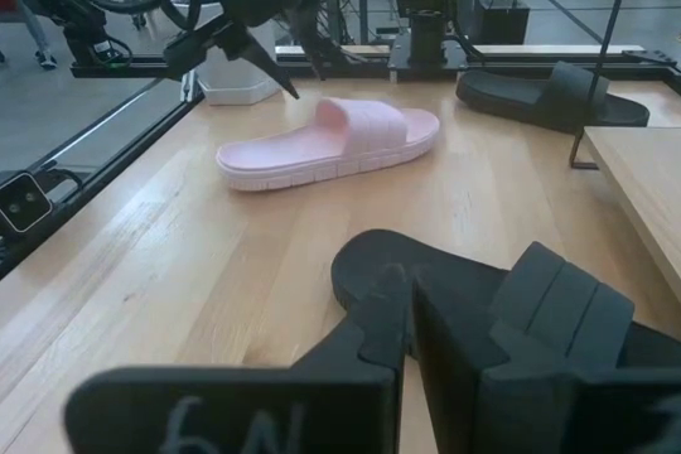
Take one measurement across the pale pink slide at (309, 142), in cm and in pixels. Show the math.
Physical span ≈ 25.2 cm
Edge pixels: (217, 161), (435, 117)
Span in pixels = √((435 − 217)² + (161 − 117)²) = 222 px
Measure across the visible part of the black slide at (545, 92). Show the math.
Physical span ≈ 24.0 cm
Edge pixels: (465, 73), (649, 118)
Span in pixels = √((649 − 465)² + (118 − 73)²) = 189 px
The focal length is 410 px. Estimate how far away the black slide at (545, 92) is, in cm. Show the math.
Depth = focal length × physical span / span in pixels = 410 × 24.0 / 189 = 52.1 cm
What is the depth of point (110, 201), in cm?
42.5
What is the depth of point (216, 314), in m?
0.301
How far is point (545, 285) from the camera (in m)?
0.231
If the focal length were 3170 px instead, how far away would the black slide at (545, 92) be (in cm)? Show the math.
Depth = focal length × physical span / span in pixels = 3170 × 24.0 / 189 = 402.5 cm
